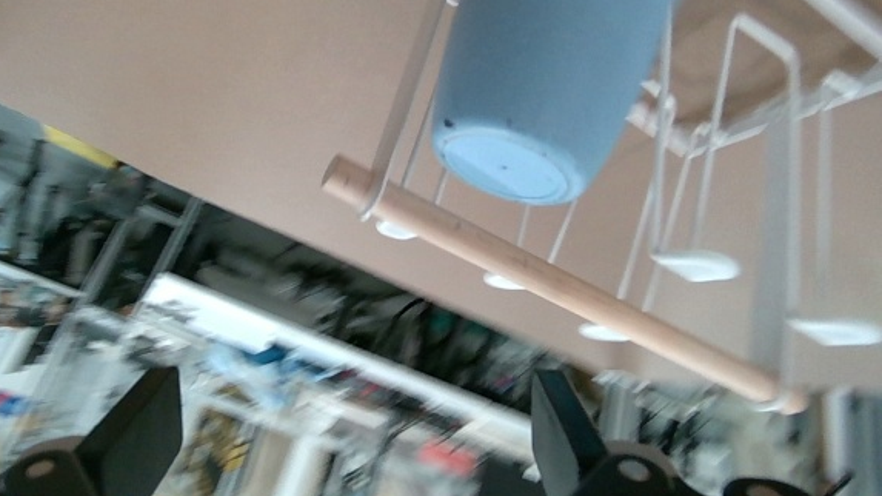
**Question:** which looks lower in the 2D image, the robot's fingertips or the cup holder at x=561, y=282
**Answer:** The robot's fingertips

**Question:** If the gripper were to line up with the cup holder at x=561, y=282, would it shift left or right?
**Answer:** Right

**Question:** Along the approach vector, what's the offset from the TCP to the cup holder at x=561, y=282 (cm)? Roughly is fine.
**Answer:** Approx. 8 cm

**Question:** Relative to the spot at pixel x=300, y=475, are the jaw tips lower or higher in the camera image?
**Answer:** Higher

